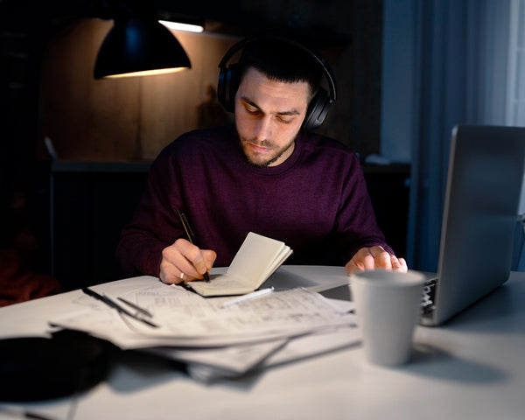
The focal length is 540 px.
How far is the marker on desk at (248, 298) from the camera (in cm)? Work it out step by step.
Edge pixels: (222, 304), (274, 289)
Real size: about 8.2 cm
Size in the image = sqrt((274 - 222)^2 + (304 - 289)^2) = 54 px
Distance from the camera = focal length * real size / size in the image = 540 * 8.2 / 54 = 82.0 cm
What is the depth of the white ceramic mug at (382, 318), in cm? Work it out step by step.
Edge pixels: (387, 270), (387, 367)
Real size: about 10.6 cm
Size in the image = 367 - 270 = 97 px
Distance from the camera = focal length * real size / size in the image = 540 * 10.6 / 97 = 59.0 cm
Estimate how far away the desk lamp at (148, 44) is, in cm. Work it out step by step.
Edge pixels: (94, 65), (191, 65)
Real size: about 30.1 cm
Size in the image = 191 - 94 = 97 px
Distance from the camera = focal length * real size / size in the image = 540 * 30.1 / 97 = 167.6 cm
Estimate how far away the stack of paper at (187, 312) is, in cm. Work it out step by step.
Edge pixels: (57, 324), (354, 316)
Real size: about 37.5 cm
Size in the image = sqrt((354 - 57)^2 + (324 - 316)^2) = 297 px
Distance from the camera = focal length * real size / size in the image = 540 * 37.5 / 297 = 68.2 cm
